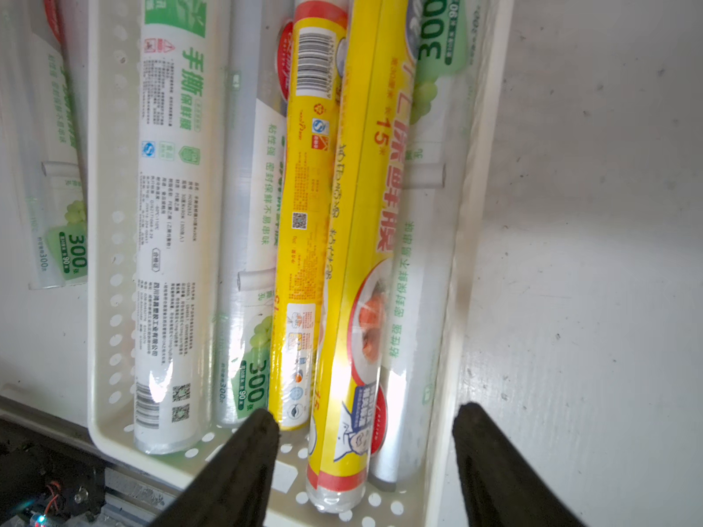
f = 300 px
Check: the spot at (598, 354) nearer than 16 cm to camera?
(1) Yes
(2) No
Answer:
2
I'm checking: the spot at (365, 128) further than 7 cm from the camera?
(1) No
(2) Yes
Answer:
2
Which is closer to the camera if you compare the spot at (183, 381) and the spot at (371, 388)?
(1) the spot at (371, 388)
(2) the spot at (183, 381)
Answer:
1
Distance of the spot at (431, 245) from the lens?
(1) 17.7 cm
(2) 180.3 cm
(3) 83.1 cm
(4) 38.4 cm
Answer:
1
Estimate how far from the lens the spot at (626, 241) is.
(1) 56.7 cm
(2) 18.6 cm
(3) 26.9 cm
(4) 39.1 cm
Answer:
2
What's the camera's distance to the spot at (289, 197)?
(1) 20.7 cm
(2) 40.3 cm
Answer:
1
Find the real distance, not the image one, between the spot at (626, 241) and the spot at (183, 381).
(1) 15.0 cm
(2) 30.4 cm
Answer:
2
